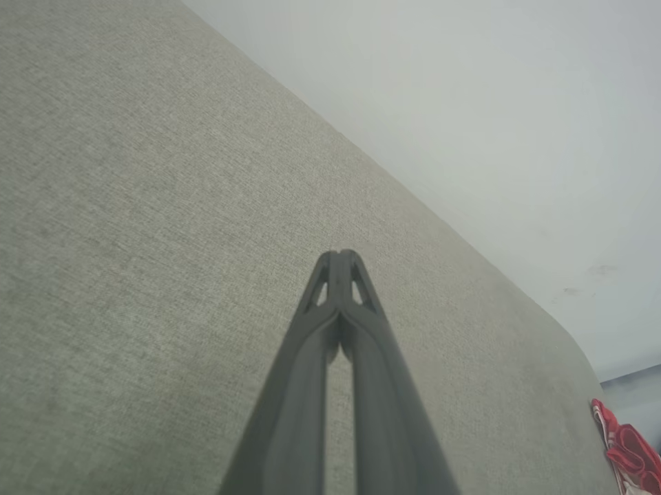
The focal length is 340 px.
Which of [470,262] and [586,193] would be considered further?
[586,193]

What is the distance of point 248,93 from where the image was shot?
1.072 feet

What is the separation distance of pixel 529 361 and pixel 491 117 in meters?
0.401

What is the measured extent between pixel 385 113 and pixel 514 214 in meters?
0.349

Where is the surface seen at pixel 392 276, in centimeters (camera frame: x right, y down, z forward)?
(5.5, 2.5, 29.8)

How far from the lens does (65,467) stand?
0.120 m

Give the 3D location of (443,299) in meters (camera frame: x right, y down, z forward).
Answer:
(0.114, 0.052, 0.336)

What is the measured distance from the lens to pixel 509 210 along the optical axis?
2.223 feet

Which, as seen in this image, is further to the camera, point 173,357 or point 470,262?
point 470,262

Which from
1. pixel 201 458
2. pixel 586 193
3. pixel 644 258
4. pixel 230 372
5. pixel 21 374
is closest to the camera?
pixel 21 374

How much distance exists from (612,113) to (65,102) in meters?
0.724

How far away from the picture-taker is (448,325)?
31.6 centimetres

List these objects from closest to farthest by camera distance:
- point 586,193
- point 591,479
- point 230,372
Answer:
1. point 230,372
2. point 591,479
3. point 586,193

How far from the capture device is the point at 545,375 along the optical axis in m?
0.405

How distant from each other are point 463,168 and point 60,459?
2.151ft

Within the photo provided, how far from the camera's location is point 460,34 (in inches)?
18.98

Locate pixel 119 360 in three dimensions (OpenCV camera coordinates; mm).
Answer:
(-87, 47, 144)

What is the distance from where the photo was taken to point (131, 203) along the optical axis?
0.596 ft

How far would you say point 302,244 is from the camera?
24.8 cm

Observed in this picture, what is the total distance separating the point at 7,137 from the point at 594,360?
1.315 meters

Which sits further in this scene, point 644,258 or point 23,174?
point 644,258

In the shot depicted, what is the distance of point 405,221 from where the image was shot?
1.259 ft
